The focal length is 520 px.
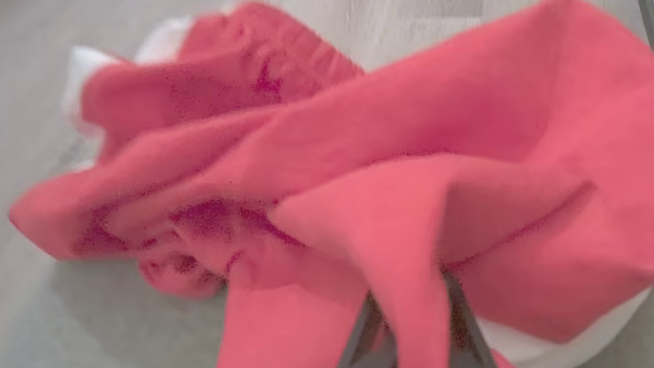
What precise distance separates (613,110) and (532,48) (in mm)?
36

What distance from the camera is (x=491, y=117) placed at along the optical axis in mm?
175

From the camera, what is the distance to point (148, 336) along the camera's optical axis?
8.18 inches

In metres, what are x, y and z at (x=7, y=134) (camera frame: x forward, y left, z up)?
(1.053, 0.581, 0.087)

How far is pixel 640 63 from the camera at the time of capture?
0.158 m

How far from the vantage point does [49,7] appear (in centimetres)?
140.0

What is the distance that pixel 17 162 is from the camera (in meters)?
0.981

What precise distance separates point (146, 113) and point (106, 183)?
0.100ft

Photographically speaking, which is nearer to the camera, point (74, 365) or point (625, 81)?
point (625, 81)

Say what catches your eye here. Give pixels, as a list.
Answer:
- garment [393, 159]

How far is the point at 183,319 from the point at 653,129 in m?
0.181

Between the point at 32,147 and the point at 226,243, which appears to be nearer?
the point at 226,243

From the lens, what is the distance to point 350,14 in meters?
1.095

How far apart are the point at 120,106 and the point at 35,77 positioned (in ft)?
3.642

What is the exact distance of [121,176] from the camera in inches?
7.82

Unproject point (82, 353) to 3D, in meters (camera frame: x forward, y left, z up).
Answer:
(0.213, 0.096, -0.068)

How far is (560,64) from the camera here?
0.174 metres
